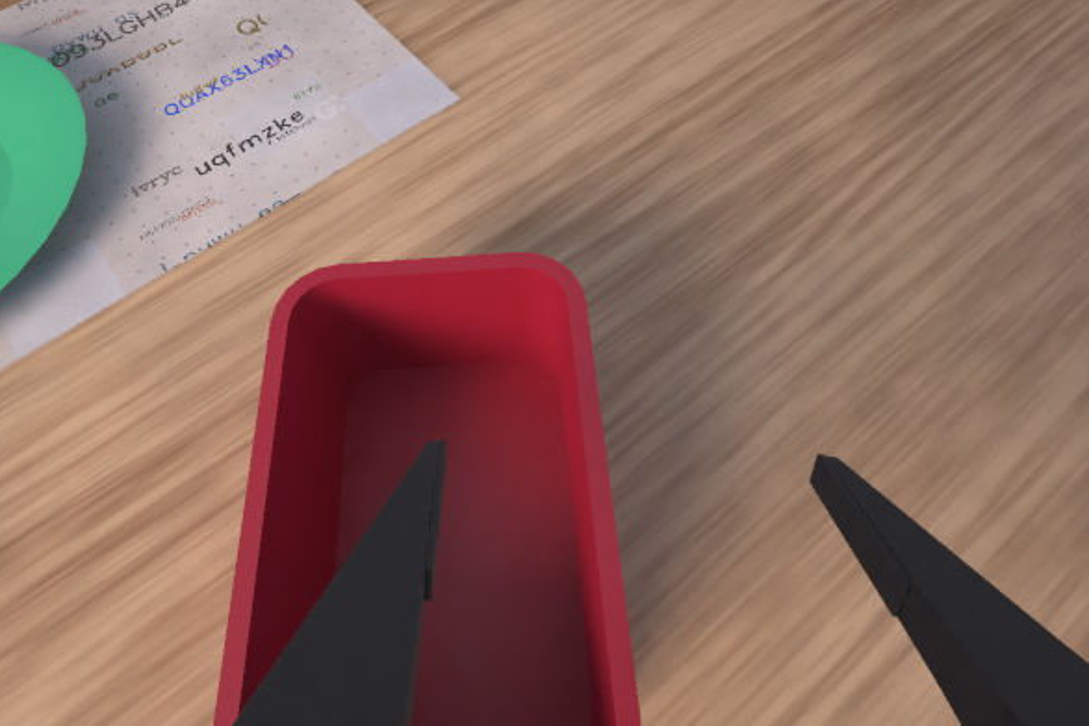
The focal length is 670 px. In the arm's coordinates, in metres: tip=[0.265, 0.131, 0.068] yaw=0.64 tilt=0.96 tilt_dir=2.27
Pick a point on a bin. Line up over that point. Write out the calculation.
Bin: pixel (505, 487)
Going straight down, the gripper lands at: (593, 544)
Offset right in the image ≈ -0.031 m
Offset up in the image ≈ 0.018 m
Image right, in the arm's axes = (cos(yaw), sin(yaw)) = (cos(0.64), sin(0.64)) = (0.802, 0.597)
Image up, in the arm's axes = (-sin(yaw), cos(yaw)) = (-0.597, 0.802)
Move = offset right · image right + offset up · image up = -0.031 · (0.802, 0.597) + 0.018 · (-0.597, 0.802) = (-0.036, -0.004) m
New position = tip + move = (0.265, 0.131) + (-0.036, -0.004) = (0.229, 0.127) m
Distance to move = √((-0.036)² + (-0.004)²) = 0.036 m
Lined up already (within 0.02 m)? 0.036 ≥ 0.02, so no
